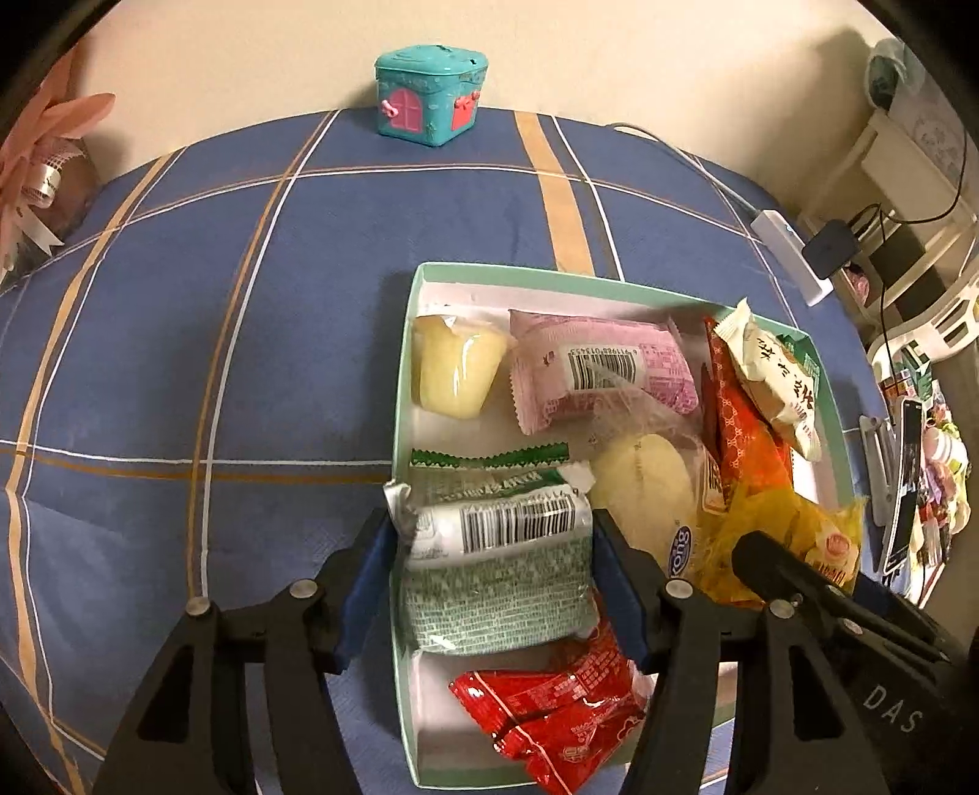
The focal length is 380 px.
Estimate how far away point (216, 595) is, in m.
0.12
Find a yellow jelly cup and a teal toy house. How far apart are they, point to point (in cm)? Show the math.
Yellow jelly cup: at (453, 373), depth ~ 14.6 cm
Teal toy house: at (432, 98), depth ~ 20.9 cm
Offset in the image plane ~ 23.2 cm
Depth offset = 20.9 - 14.6 = 6.3 cm
Total distance = sqrt(offset in the image plane**2 + depth offset**2) = sqrt(23.2**2 + 6.3**2) = 24.0 cm
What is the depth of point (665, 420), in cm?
14.8
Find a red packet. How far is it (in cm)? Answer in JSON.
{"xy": [563, 716], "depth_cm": 9.1}
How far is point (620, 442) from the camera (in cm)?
13.5
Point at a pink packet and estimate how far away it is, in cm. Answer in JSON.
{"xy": [606, 373], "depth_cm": 14.8}
